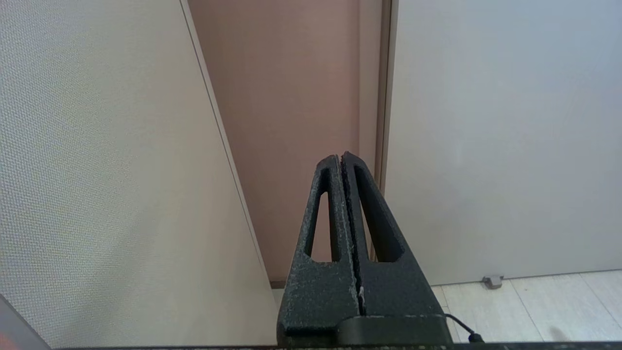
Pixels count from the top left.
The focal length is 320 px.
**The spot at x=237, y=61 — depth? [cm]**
55.2

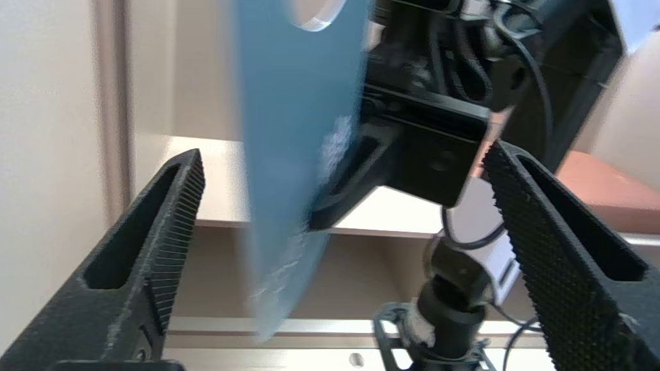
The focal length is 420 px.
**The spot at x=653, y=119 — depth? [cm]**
137.2

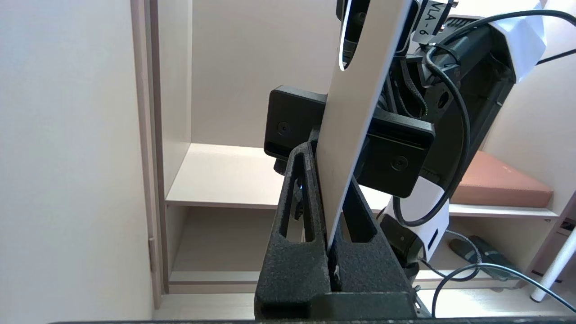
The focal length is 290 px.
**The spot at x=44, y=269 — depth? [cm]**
36.8

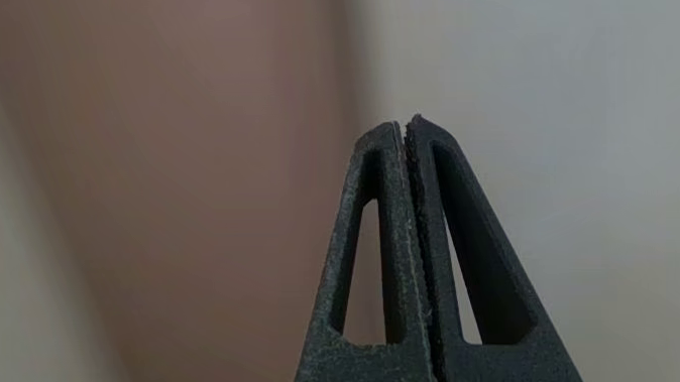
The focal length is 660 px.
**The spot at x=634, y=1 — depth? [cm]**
54.0

